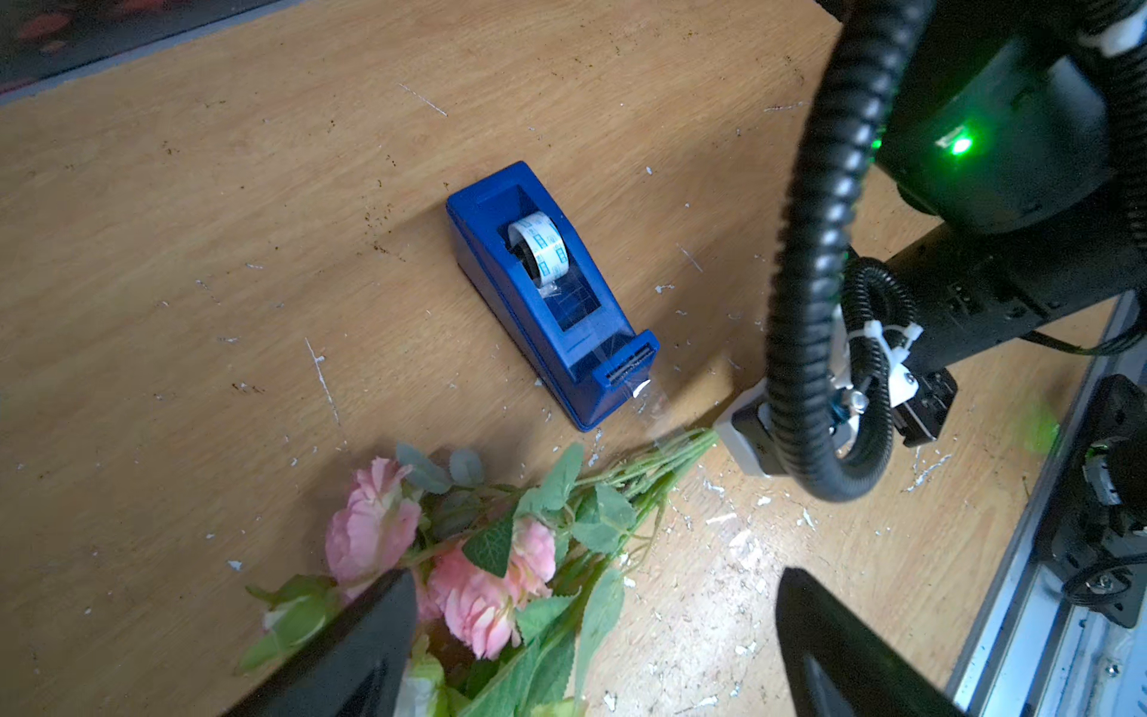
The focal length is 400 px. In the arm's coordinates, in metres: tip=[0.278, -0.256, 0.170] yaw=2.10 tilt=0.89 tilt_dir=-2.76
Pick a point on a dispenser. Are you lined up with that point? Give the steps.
Dispenser: at (545, 297)
Going straight down, the gripper lands at: (548, 570)
Gap right in the picture ≈ -0.006 m
Gap up in the picture ≈ 0.136 m
Picture right, in the arm's axes = (cos(yaw), sin(yaw)) = (cos(2.10), sin(2.10)) = (-0.505, 0.863)
Picture up, in the arm's axes = (-sin(yaw), cos(yaw)) = (-0.863, -0.505)
Move = gap right × picture right + gap up × picture up = -0.006 × (-0.505, 0.863) + 0.136 × (-0.863, -0.505) = (-0.114, -0.074) m
Target = tip + move = (0.278, -0.256) + (-0.114, -0.074) = (0.164, -0.330) m
Distance to move = √((-0.114)² + (-0.074)²) = 0.136 m
Lined up (within 0.02 m)? 0.136 ≥ 0.02, so no
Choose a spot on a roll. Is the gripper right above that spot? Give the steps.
Roll: at (539, 245)
Going straight down, the gripper lands at: (548, 570)
Gap right in the picture ≈ -0.011 m
Gap up in the picture ≈ 0.155 m
Picture right, in the arm's axes = (cos(yaw), sin(yaw)) = (cos(2.10), sin(2.10)) = (-0.505, 0.863)
Picture up, in the arm's axes = (-sin(yaw), cos(yaw)) = (-0.863, -0.505)
Move = gap right × picture right + gap up × picture up = -0.011 × (-0.505, 0.863) + 0.155 × (-0.863, -0.505) = (-0.128, -0.088) m
Target = tip + move = (0.278, -0.256) + (-0.128, -0.088) = (0.150, -0.344) m
Distance to move = √((-0.128)² + (-0.088)²) = 0.155 m
Lined up (within 0.02 m)? 0.155 ≥ 0.02, so no
